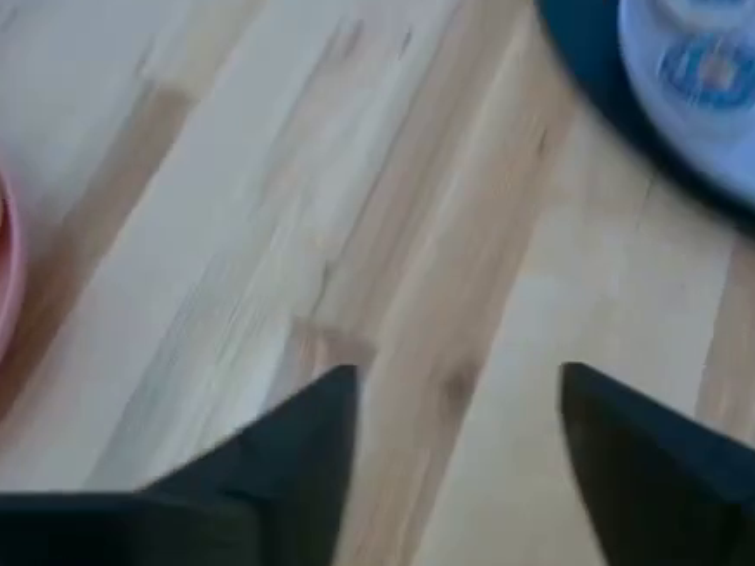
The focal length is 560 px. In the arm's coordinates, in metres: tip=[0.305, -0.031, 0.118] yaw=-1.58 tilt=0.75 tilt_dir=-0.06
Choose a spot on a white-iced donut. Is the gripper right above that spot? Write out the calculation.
White-iced donut: pixel (707, 2)
Where the gripper would land: (425, 463)
Error right in the image ≈ 0.138 m
Error up in the image ≈ 0.212 m
Image right, in the arm's axes = (cos(yaw), sin(yaw)) = (cos(-1.58), sin(-1.58)) = (-0.009, -1.000)
Image up, in the arm's axes = (-sin(yaw), cos(yaw)) = (1.000, -0.009)
Move = error right * image right + error up * image up = 0.138 * (-0.009, -1.000) + 0.212 * (1.000, -0.009) = (0.211, -0.140) m
New position = tip + move = (0.305, -0.031) + (0.211, -0.140) = (0.516, -0.171) m
Distance to move = sqrt(0.211^2 + (-0.140)^2) = 0.253 m
Lined up (within 0.02 m)? 0.253 >= 0.02, so no
